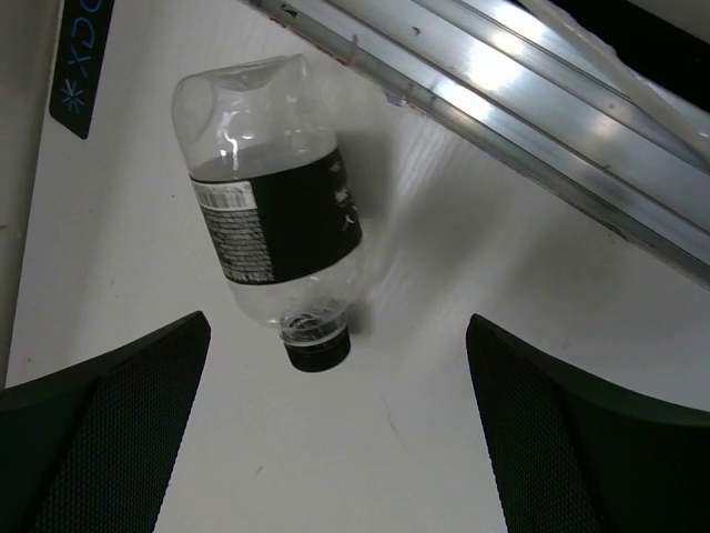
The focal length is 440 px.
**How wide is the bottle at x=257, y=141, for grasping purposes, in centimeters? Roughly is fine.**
5 centimeters.

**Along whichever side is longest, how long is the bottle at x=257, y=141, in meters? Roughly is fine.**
0.13 meters.

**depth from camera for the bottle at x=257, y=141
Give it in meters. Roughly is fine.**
0.14 meters.

